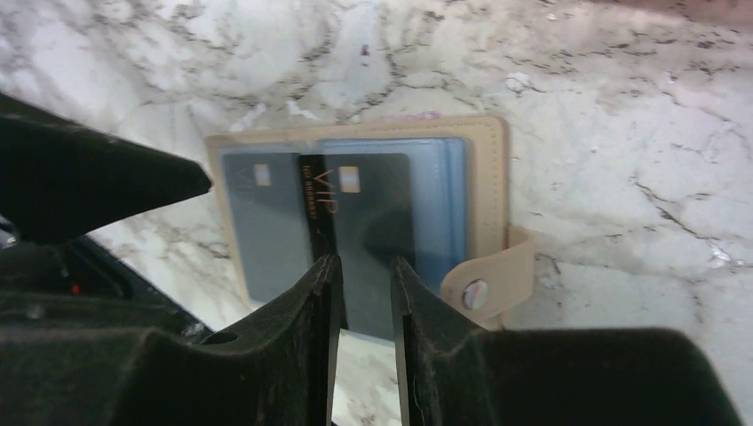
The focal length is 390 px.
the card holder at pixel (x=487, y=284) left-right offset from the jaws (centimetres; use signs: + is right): 4.1
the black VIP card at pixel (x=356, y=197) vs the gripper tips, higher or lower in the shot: higher
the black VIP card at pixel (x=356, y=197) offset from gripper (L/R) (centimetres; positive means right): -0.4
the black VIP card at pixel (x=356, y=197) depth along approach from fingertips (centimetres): 2.8
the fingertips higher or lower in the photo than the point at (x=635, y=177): lower
